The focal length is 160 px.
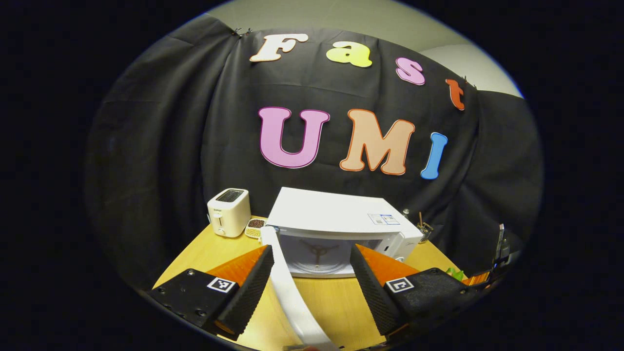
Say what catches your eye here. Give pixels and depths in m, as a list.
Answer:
- white microwave (336, 219): 0.348 m
- white toaster (229, 212): 0.482 m
- turntable (317, 253): 0.472 m

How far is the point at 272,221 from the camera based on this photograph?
300 millimetres

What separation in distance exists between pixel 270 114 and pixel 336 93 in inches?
12.01

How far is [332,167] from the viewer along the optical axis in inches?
25.76

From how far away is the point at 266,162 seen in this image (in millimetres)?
672

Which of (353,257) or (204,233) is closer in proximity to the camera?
(353,257)

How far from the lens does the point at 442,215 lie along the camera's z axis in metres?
0.70

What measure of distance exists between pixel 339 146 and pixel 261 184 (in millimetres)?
398

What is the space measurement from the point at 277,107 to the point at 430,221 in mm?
1100

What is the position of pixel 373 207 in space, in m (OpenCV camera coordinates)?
(0.187, 0.098, 0.444)

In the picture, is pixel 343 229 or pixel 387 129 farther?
pixel 387 129

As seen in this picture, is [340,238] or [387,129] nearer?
[340,238]

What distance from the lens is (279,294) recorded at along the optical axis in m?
0.14

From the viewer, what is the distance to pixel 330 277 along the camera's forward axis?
0.38 meters

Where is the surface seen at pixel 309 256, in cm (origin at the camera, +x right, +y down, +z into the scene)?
(-0.9, 28.8, 45.4)

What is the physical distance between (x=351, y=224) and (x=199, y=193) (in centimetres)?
74.2

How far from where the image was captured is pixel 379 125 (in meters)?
0.59

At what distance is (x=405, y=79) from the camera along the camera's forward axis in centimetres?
53.0
